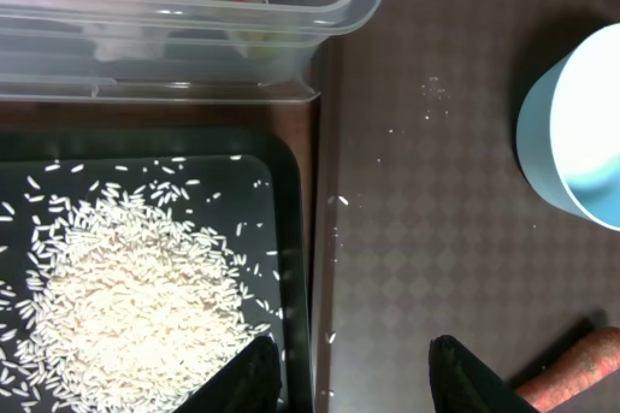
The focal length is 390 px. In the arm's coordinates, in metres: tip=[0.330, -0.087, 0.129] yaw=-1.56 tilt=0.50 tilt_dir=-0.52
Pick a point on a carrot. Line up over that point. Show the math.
Carrot: pixel (597, 355)
Going straight down, the gripper lands at: (285, 268)
Error right in the image ≈ 0.202 m
Error up in the image ≈ -0.060 m
Image right, in the arm's axes = (cos(yaw), sin(yaw)) = (cos(-1.56), sin(-1.56)) = (0.011, -1.000)
Image up, in the arm's axes = (-sin(yaw), cos(yaw)) = (1.000, 0.011)
Move = error right · image right + error up · image up = 0.202 · (0.011, -1.000) + (-0.060) · (1.000, 0.011) = (-0.058, -0.203) m
Goal = tip + move = (0.330, -0.087) + (-0.058, -0.203) = (0.272, -0.290) m
Distance to move = √((-0.058)² + (-0.203)²) = 0.211 m
Lined up before the move (within 0.02 m)? 0.211 ≥ 0.02, so no
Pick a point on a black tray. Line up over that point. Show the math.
Black tray: pixel (15, 152)
Going straight down, the gripper lands at: (285, 268)
Error right in the image ≈ -0.130 m
Error up in the image ≈ 0.060 m
Image right, in the arm's axes = (cos(yaw), sin(yaw)) = (cos(-1.56), sin(-1.56)) = (0.011, -1.000)
Image up, in the arm's axes = (-sin(yaw), cos(yaw)) = (1.000, 0.011)
Move = error right · image right + error up · image up = -0.130 · (0.011, -1.000) + 0.060 · (1.000, 0.011) = (0.059, 0.131) m
Goal = tip + move = (0.330, -0.087) + (0.059, 0.131) = (0.389, 0.044) m
Distance to move = √(0.059² + 0.131²) = 0.144 m
Lined up before the move (within 0.02 m)? 0.144 ≥ 0.02, so no
